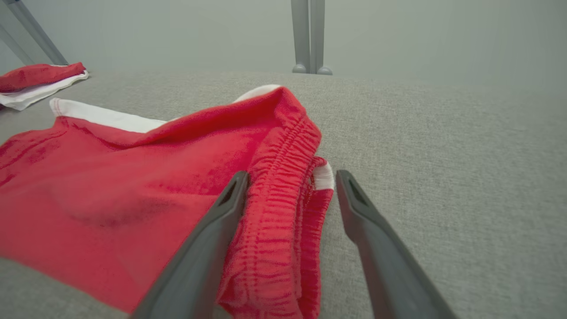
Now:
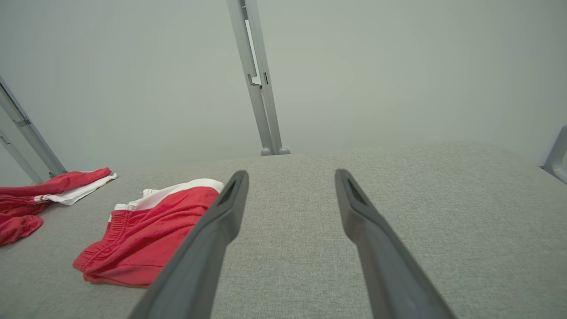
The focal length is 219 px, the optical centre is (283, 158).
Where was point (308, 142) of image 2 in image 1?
[363, 64]
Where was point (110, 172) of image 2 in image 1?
[84, 69]
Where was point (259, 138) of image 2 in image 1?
[293, 50]
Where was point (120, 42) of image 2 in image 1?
out of view
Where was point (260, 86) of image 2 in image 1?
out of view
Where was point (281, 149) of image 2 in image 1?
[322, 69]
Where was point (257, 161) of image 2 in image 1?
[284, 80]
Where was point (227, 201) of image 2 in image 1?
on the gripper
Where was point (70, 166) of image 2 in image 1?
[71, 60]
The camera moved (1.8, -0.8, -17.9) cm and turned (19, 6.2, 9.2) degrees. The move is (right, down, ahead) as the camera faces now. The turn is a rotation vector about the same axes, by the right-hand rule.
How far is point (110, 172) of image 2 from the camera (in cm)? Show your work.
Same point in image 1: (84, 69)
Lens distortion: too large to triangulate
Depth by eye ≈ 55.0 cm
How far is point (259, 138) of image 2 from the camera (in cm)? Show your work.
Same point in image 1: (293, 50)
Lens distortion: small
With the camera's turn undone = (293, 50) rotated by (-19, -6.2, -9.2) degrees = (259, 131)
Shift in y = 131 − 138 = -7 px, too small to triangulate
Depth by eye ≈ 79.7 cm
